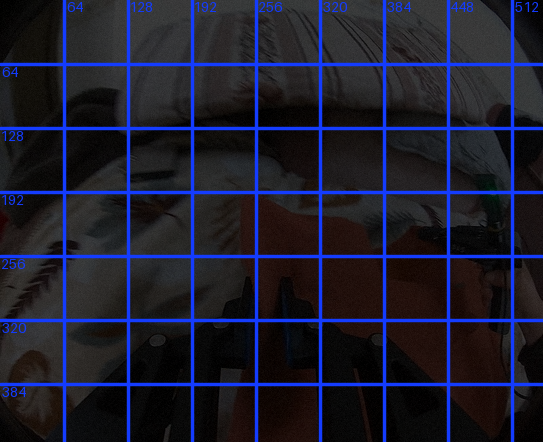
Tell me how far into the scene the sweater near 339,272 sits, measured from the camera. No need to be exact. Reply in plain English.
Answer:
The sweater near 339,272 sits 13 cm from the camera.
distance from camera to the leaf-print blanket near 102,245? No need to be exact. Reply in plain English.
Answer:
The camera sees the leaf-print blanket near 102,245 at a depth of 20 cm.
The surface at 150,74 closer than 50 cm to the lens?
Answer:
Yes.
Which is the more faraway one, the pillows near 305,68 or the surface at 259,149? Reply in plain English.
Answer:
In this photo, of the pillows near 305,68 and the surface at 259,149, the more distant one is the surface at 259,149.
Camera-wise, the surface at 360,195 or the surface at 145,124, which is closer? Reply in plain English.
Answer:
Between the surface at 360,195 and the surface at 145,124, the one more in the foreground is the surface at 145,124.
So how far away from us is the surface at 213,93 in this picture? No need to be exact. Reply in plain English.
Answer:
The range from the camera to the surface at 213,93 is 21 cm.
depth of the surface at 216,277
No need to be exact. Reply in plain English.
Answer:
The camera is separated from the surface at 216,277 by 21 cm.
